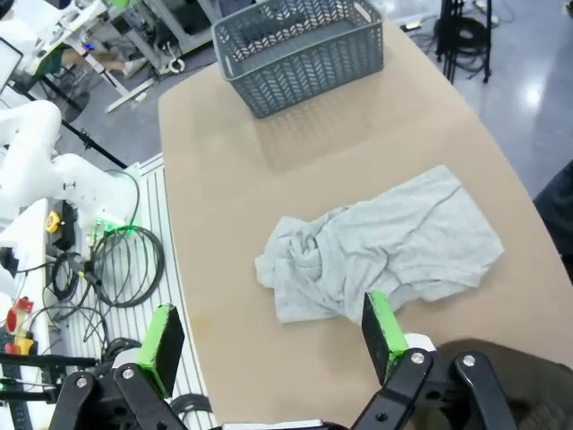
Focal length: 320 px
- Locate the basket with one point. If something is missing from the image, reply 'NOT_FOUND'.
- [300, 54]
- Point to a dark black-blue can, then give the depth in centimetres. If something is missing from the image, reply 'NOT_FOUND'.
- NOT_FOUND
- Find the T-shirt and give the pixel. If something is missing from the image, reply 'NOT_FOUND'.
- [380, 253]
